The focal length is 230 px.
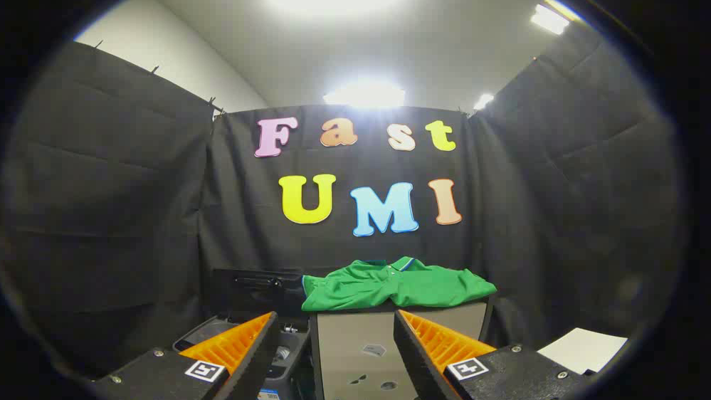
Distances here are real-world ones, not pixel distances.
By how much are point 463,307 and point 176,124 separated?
155.1cm

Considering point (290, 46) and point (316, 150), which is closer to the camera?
point (316, 150)

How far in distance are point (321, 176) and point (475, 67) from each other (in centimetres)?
276.1

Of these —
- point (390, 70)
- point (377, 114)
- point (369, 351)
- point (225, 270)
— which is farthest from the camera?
point (390, 70)

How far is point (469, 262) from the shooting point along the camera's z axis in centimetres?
117.4

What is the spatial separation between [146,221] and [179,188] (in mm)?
307

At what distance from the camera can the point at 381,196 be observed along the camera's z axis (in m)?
1.301

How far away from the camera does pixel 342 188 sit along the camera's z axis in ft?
4.328

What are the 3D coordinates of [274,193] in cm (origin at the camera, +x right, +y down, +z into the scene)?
(-45.5, -4.9, 126.0)

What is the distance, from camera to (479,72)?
7.708ft

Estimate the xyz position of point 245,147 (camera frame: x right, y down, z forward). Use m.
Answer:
(-0.669, -0.382, 1.290)

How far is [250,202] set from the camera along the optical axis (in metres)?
1.204

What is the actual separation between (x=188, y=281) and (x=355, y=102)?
5.384 feet

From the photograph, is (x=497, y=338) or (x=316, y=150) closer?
(x=497, y=338)

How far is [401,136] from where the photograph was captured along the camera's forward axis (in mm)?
1437

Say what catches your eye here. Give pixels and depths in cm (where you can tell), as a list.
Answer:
- washing machine (285, 386)
- polo shirt (396, 285)
- cabinet (378, 379): 32.5 cm

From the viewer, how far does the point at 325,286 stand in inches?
17.20

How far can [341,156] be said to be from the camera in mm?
1380
